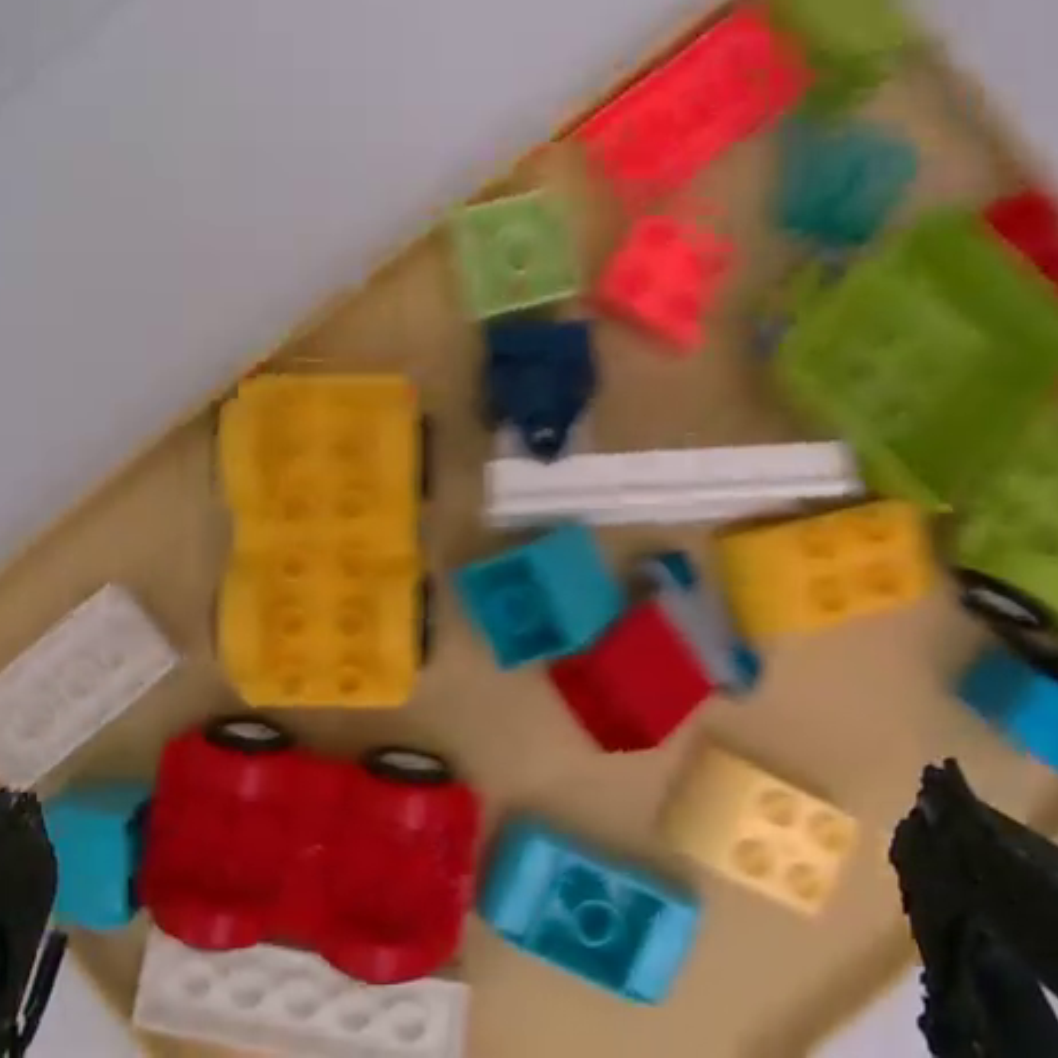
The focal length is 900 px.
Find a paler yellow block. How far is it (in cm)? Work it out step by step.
Location: (759, 830)
Edge pixels: (679, 789), (839, 872)
Apparent size = √((839 - 679)² + (872 - 789)²) = 180 px
True size ≈ 5.3 cm
Depth = focal length · true size / apparent size = 900 · 5.3 / 180 = 26.5 cm
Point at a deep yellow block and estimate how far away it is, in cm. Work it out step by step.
Location: (825, 564)
Edge pixels: (727, 592), (931, 549)
Apparent size = √((931 - 727)² + (592 - 549)²) = 208 px
True size ≈ 6.2 cm
Depth = focal length · true size / apparent size = 900 · 6.2 / 208 = 26.8 cm
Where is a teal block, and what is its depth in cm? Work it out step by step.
Location: (591, 910)
Edge pixels: (488, 864), (685, 956)
Apparent size = √((685 - 488)² + (956 - 864)²) = 217 px
True size ≈ 6.4 cm
Depth = focal length · true size / apparent size = 900 · 6.4 / 217 = 26.5 cm
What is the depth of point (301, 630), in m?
0.257
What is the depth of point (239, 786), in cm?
25.6
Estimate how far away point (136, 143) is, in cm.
29.1
